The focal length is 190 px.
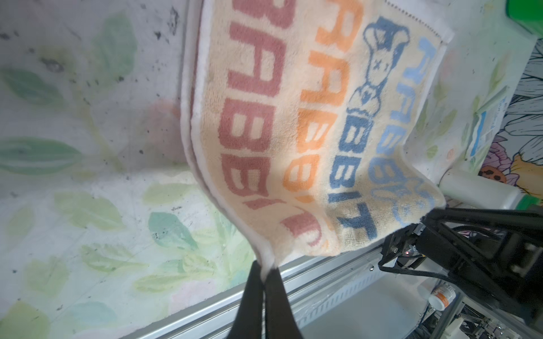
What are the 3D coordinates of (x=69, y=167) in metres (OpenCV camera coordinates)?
(-0.111, 0.002, 0.108)

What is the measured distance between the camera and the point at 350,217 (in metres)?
0.184

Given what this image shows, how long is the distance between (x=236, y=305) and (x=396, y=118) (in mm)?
262

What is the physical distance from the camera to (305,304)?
274 mm

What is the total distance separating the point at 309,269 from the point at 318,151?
16.5 centimetres

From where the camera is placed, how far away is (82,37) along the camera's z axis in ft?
0.310

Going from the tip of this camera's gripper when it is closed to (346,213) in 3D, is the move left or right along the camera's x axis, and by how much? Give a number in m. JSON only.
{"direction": "right", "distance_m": 0.081}

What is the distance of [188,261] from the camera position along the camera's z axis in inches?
6.46

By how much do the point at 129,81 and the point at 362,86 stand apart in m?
0.179

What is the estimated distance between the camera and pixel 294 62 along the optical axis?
0.458 feet

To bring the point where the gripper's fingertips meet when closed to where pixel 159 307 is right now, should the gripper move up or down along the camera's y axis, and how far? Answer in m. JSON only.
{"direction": "down", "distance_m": 0.067}

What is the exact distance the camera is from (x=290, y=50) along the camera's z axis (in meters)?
0.136

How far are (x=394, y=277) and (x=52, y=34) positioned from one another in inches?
22.80

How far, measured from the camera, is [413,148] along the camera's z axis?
0.907 feet

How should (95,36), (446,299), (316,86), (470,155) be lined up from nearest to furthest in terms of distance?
1. (95,36)
2. (316,86)
3. (470,155)
4. (446,299)

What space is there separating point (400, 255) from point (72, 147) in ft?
1.530

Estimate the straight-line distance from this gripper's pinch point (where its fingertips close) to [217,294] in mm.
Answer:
131

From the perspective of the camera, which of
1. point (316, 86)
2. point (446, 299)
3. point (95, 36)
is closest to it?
point (95, 36)

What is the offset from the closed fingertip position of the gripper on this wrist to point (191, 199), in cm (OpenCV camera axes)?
(-5.6, -2.5, 5.3)

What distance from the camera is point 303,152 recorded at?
0.168 metres

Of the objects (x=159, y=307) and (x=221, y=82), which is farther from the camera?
(x=159, y=307)

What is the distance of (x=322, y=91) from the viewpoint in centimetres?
15.7

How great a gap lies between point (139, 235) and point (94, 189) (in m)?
0.042

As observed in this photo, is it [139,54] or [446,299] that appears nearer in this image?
[139,54]

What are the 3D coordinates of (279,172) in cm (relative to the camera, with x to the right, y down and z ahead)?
(1.3, 0.7, 16.4)

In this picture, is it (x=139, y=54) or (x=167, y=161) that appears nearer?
(x=139, y=54)

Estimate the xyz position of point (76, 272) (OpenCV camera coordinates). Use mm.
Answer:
(-126, 69, 127)
